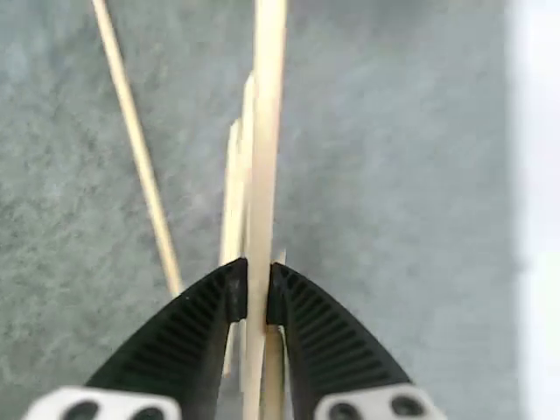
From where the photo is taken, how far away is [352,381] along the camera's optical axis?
85 millimetres

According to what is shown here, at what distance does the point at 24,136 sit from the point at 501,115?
1.273ft

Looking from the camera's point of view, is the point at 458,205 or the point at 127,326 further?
the point at 458,205

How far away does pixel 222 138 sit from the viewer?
0.864 feet

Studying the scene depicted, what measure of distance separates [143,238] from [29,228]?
61 mm

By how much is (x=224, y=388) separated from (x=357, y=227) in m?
0.16

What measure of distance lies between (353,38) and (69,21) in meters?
0.19

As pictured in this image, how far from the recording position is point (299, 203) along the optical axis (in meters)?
0.30

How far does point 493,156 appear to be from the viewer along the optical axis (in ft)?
1.27

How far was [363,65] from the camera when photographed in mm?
311

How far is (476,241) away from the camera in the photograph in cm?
40.8

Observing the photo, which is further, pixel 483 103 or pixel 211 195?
pixel 483 103

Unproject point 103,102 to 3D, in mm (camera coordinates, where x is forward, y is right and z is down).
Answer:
(228, -97, -62)

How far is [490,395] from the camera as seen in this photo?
0.47 meters

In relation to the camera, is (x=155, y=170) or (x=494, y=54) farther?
(x=494, y=54)

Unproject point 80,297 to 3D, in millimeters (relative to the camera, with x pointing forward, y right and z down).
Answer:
(237, -115, 51)

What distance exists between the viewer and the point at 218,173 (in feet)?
0.87

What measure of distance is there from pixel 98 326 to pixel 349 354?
20.0 cm

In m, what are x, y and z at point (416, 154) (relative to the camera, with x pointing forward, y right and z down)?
(0.356, 0.127, -0.050)

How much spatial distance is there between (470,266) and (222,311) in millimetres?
376

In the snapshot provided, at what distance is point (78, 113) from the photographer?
0.22 m
